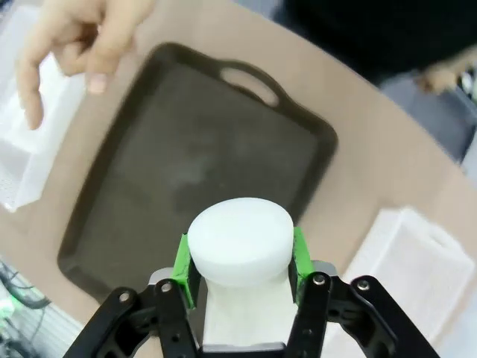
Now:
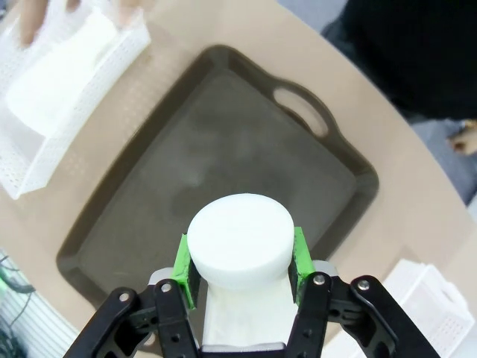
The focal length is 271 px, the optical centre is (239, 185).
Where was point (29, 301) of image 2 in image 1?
[44, 315]
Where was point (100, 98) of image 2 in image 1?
[74, 111]
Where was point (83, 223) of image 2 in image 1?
[76, 223]
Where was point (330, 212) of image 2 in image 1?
[296, 174]
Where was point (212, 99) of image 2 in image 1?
[169, 92]
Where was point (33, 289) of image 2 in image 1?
[47, 302]
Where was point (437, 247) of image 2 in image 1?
[418, 194]
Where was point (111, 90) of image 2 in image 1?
[81, 102]
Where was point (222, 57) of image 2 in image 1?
[170, 53]
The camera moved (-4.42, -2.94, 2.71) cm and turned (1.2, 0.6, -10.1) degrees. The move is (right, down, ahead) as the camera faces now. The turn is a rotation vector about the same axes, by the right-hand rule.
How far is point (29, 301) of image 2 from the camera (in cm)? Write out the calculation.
In image 1: (44, 315)
Lens distortion: too large to triangulate
Estimated depth ≈ 47.0 cm
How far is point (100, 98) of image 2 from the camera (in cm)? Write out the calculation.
In image 1: (74, 111)
Lens distortion: too large to triangulate
Estimated depth ≈ 32.0 cm
